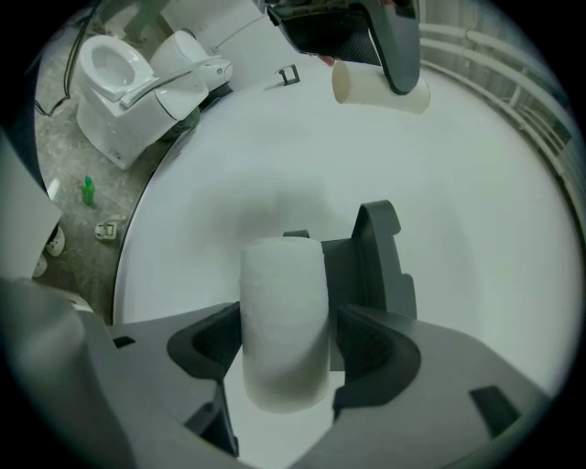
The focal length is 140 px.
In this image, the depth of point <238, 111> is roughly 0.413 m.
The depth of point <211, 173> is 0.320 m.
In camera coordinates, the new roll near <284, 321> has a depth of 0.067 m.
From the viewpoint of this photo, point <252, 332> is 0.069 m away.
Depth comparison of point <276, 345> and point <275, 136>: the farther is point <275, 136>.
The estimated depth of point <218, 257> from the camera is 0.243 m.
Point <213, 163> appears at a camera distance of 0.333 m.
